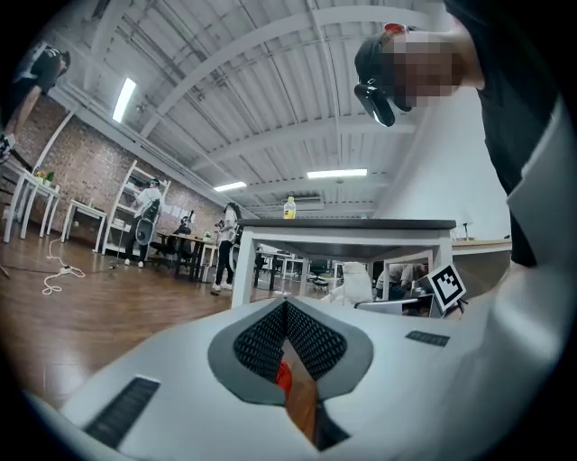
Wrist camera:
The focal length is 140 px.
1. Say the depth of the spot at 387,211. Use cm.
approx. 371.3 cm
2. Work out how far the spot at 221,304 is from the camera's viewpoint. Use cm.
approx. 140.5 cm
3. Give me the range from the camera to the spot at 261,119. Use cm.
approx. 217.9 cm
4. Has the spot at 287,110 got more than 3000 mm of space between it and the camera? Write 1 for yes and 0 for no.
0
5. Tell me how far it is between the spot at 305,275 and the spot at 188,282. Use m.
approx. 2.036 m
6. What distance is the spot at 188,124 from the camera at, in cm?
approx. 217.8 cm
